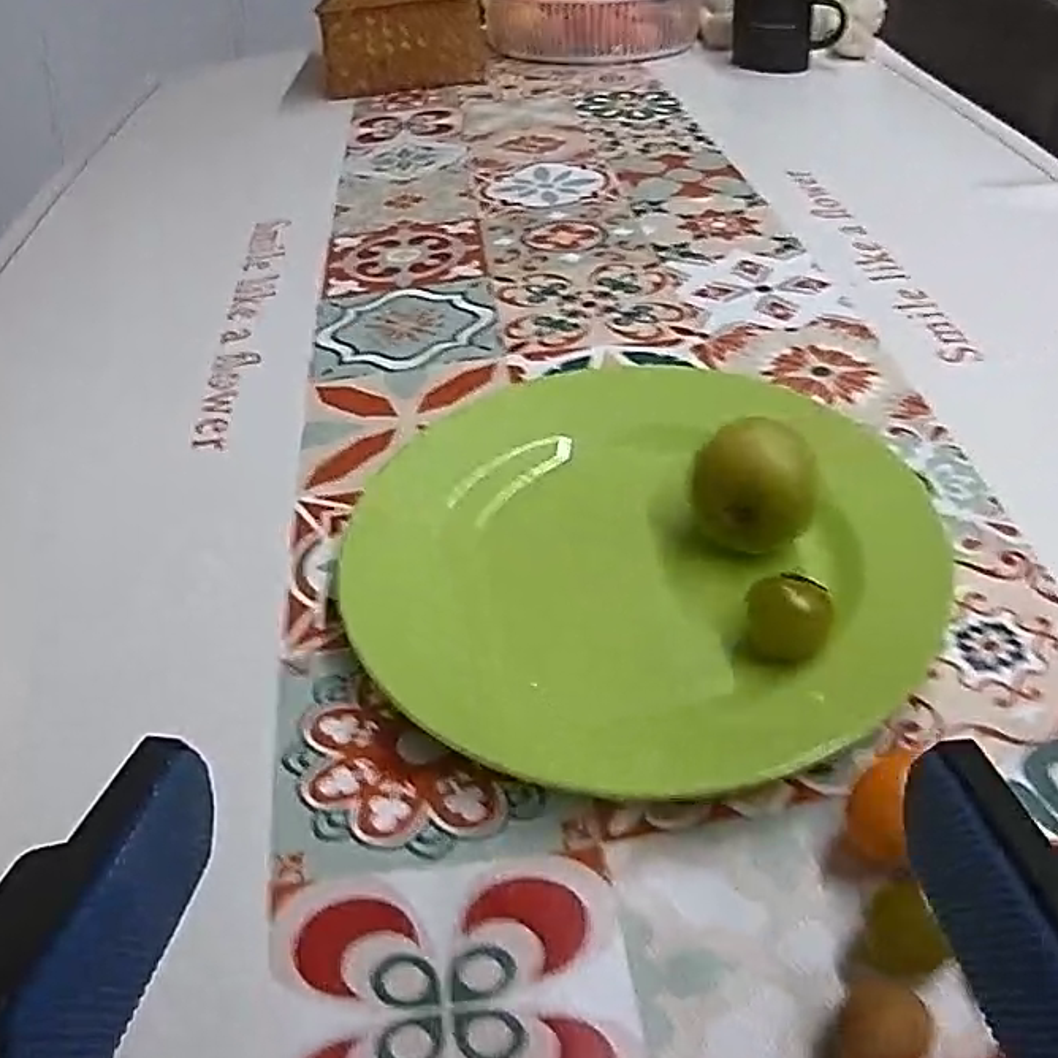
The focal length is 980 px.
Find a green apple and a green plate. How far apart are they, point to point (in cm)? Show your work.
Green apple: pixel (753, 482), depth ≈ 34.2 cm
Green plate: pixel (539, 616), depth ≈ 34.1 cm
Difference in the image plane ≈ 9.0 cm
Depth difference = 34.2 - 34.1 = 0.1 cm
Straight-line distance = √(difference in the image plane² + depth difference²) = √(9.0² + 0.1²) = 9.0 cm
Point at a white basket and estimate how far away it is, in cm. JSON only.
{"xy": [594, 11], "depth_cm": 90.1}
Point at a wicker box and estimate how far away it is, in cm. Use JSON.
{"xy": [404, 30], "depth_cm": 86.7}
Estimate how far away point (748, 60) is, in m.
0.918
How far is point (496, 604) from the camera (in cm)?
34.7
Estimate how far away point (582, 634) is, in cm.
33.4
